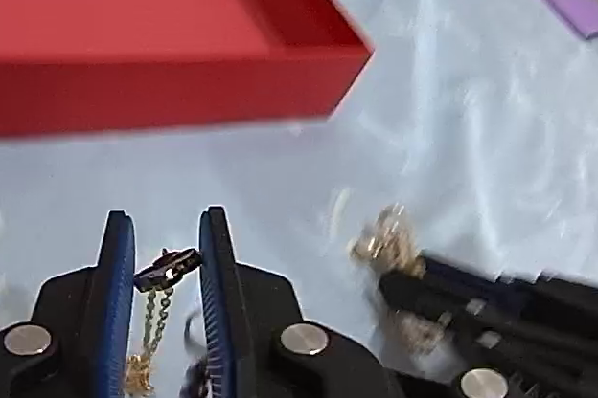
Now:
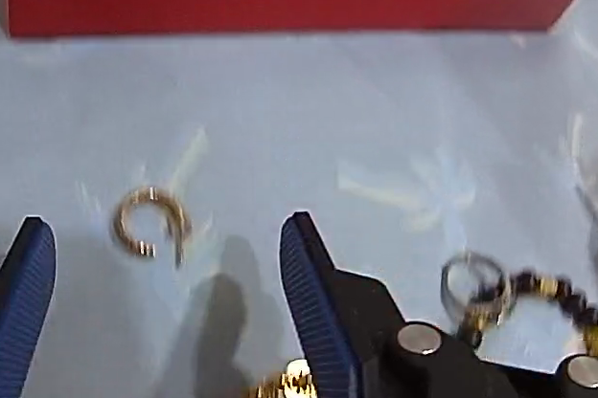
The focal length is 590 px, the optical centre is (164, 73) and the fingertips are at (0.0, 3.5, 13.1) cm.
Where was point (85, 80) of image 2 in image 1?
out of view
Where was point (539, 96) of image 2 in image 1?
[303, 176]
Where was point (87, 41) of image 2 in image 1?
out of view
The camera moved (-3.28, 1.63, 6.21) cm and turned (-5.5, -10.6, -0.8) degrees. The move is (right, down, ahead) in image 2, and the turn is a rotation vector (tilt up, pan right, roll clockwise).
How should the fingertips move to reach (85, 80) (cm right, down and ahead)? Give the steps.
In image 1: out of view, so can't triangulate
Depth by eye ≈ 17.1 cm
Right of the camera = (x - centre x) * depth / focal length = (85 - 164) * 17.1 / 590 = -2.3 cm
Down from the camera = (y - centre y) * depth / focal length = (80 - 73) * 17.1 / 590 = 0.2 cm
From the fingertips = (right, down, depth) - fingertips = (-2.3, 0.2, 17.1) - (0.0, 3.5, 13.1) = (-2.3, -3.3, 4.0) cm
Would closing now pinch that exact spot? no
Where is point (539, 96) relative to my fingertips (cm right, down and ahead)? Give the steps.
In image 1: (303, 176)
Lens distortion: too large to triangulate
Depth by eye ≈ 20.5 cm
Right of the camera ≈ 15.2 cm
Down from the camera ≈ 0.9 cm
From the fingertips = (right, down, depth) - fingertips = (15.2, 0.9, 20.5) - (0.0, 3.5, 13.1) = (15.2, -2.6, 7.4) cm
Would closing now pinch that exact spot? no
